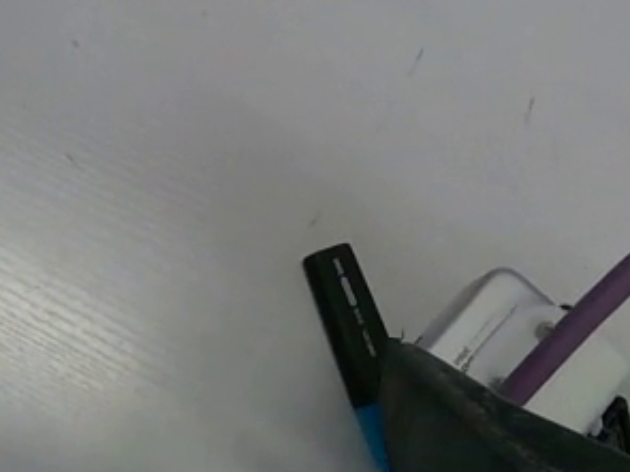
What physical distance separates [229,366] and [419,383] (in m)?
0.259

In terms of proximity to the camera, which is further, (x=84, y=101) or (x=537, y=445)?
(x=84, y=101)

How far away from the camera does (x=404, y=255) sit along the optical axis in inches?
16.29

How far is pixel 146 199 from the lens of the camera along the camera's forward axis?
14.96 inches

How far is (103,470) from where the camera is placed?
351mm

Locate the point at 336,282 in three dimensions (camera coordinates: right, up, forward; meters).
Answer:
(0.009, -0.022, 0.388)

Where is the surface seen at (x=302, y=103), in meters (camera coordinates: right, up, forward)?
(-0.007, 0.064, 0.413)

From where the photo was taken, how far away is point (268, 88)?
40.9 cm

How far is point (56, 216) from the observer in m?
0.366

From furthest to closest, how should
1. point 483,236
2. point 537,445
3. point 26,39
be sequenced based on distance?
1. point 483,236
2. point 26,39
3. point 537,445

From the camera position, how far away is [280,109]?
409 millimetres

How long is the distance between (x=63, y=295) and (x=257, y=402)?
10.0 cm

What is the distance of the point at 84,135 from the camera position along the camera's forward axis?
377 millimetres

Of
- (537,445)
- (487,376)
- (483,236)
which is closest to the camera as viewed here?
(537,445)

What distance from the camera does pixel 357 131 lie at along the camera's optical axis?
1.375 ft

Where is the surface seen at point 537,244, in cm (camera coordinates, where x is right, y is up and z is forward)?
(10.8, -0.5, 43.7)

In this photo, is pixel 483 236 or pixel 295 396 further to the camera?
pixel 483 236

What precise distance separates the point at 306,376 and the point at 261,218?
7.6 centimetres

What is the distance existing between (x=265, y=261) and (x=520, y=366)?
181 millimetres

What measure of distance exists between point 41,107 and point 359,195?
0.512ft

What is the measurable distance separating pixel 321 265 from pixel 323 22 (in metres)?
0.125

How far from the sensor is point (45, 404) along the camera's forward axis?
1.144 ft
